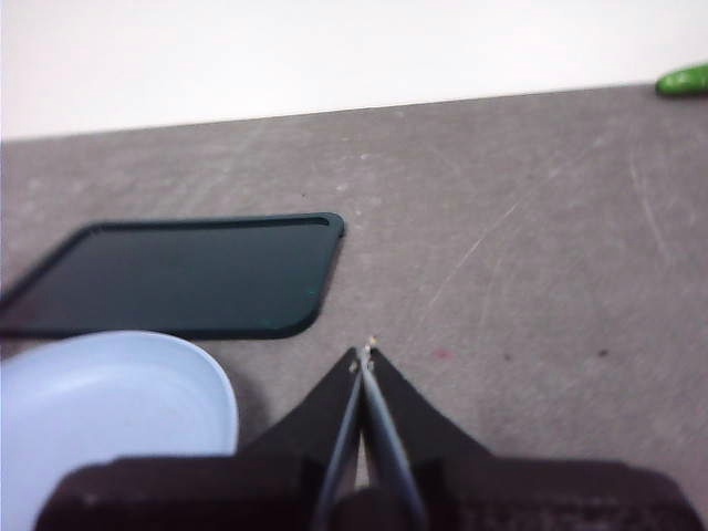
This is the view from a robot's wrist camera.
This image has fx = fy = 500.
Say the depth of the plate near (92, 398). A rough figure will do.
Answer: 31 cm
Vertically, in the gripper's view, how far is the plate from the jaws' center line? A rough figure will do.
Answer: 12 cm down
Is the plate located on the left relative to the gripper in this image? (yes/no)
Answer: yes
